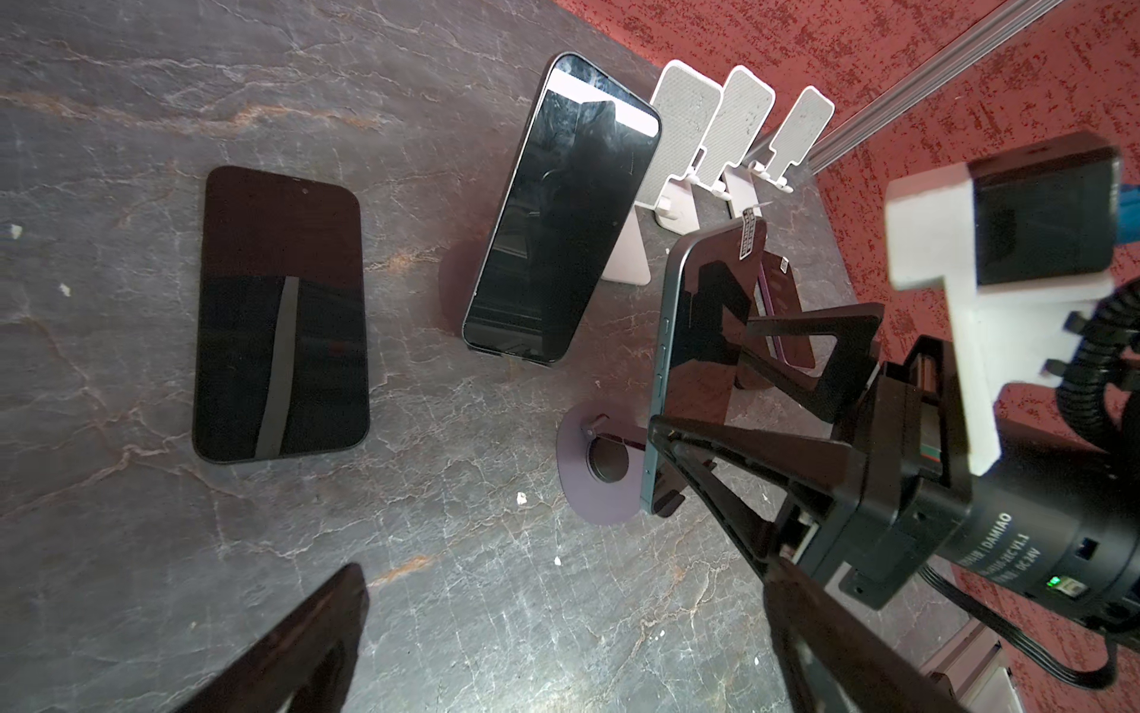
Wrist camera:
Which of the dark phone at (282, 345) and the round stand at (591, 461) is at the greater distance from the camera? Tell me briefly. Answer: The round stand is further.
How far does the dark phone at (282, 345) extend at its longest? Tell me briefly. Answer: Around 14.6 centimeters, longest side.
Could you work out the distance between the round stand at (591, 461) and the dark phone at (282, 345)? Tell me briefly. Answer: Somewhere around 19.8 centimeters.
